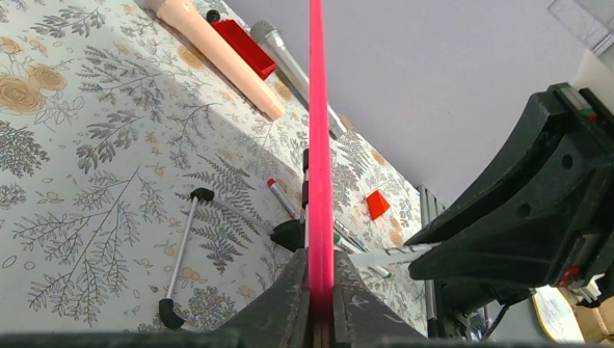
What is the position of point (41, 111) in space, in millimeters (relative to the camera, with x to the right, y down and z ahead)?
(-219, -51, 381)

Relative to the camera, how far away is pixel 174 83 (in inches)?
21.34

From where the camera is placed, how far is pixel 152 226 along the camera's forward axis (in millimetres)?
383

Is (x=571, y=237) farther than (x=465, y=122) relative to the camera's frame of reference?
No

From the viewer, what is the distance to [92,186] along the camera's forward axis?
0.369 meters

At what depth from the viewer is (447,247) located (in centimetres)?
24.7

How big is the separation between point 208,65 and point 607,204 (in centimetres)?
52.9

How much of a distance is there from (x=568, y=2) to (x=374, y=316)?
6.77 inches

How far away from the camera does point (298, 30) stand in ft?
2.760

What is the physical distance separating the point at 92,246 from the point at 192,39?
36.1cm

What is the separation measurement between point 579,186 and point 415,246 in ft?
0.315

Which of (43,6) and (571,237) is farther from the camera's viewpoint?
(43,6)

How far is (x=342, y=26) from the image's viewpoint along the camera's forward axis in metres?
0.825

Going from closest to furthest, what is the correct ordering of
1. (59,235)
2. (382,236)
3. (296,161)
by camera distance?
(59,235)
(296,161)
(382,236)

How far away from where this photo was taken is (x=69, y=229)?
330 millimetres

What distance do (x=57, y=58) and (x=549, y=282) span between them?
1.482ft

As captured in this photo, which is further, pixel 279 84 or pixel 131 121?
pixel 279 84

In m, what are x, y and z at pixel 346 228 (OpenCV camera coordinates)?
(0.055, 0.075, 0.613)

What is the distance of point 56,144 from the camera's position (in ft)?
1.214

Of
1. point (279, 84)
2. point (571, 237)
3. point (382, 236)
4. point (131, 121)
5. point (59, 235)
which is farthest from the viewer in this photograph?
point (279, 84)

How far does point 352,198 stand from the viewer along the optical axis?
2.243 ft

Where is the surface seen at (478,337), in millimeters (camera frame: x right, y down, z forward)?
(273, 259, 680)

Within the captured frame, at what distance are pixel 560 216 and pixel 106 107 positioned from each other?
396 mm
